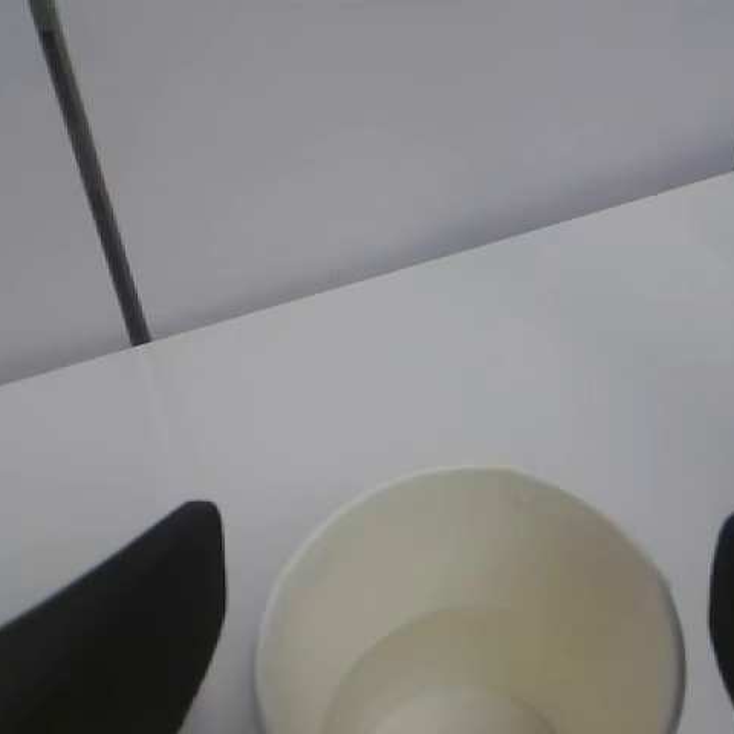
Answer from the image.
The TCP, moving up or down in the tool frame to center on the cup, needs to go 5cm down.
Looking down the gripper's axis, the fingertips are behind the cup by 4cm.
